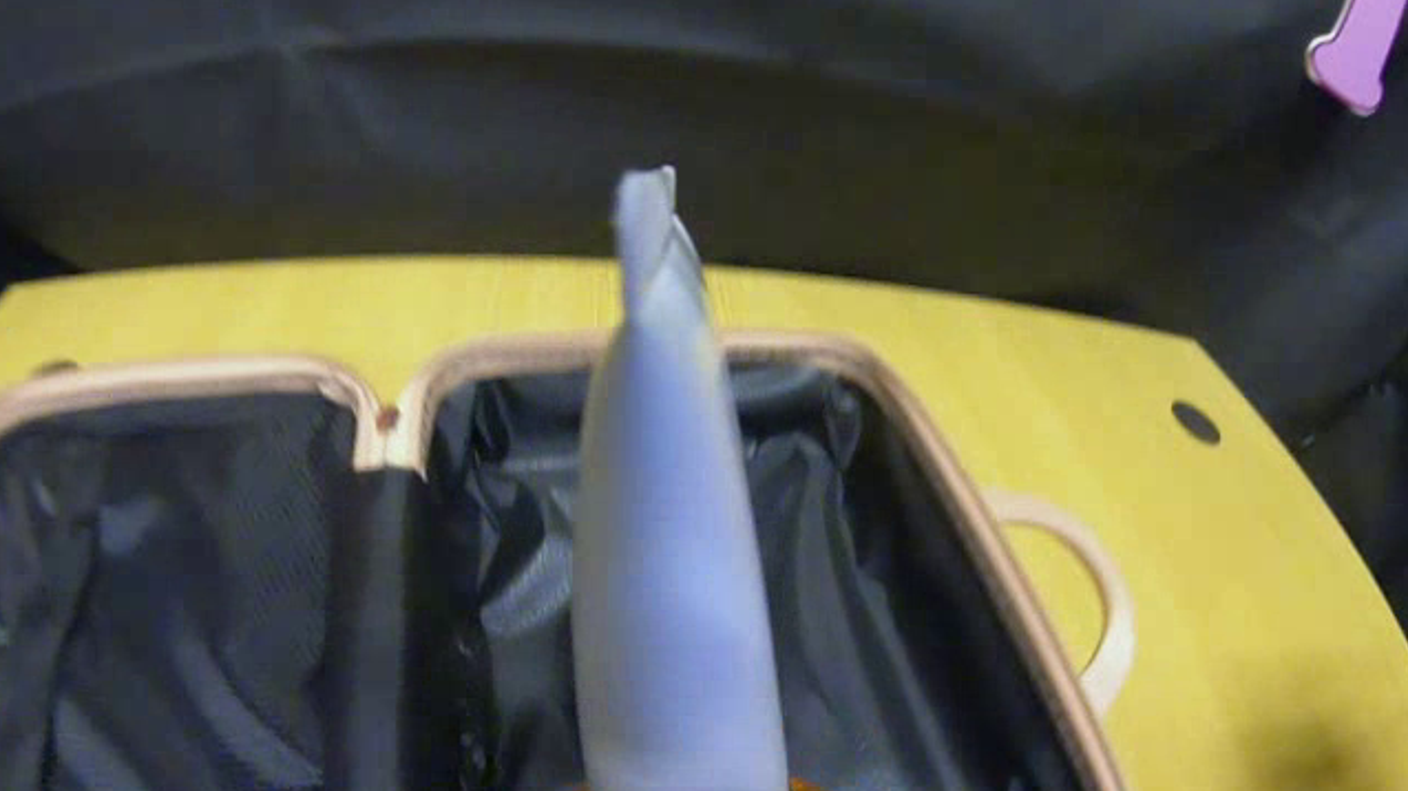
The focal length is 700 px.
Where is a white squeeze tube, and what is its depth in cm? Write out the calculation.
Location: (675, 577)
Edge pixels: (571, 594), (762, 570)
Span in the image = √((762 - 571)² + (594 - 570)²) = 193 px
Real span ≈ 2.9 cm
Distance = focal length × real span / span in the image = 700 × 2.9 / 193 = 10.5 cm
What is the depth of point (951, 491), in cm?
27.8
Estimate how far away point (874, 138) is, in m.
0.384
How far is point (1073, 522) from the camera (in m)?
0.368
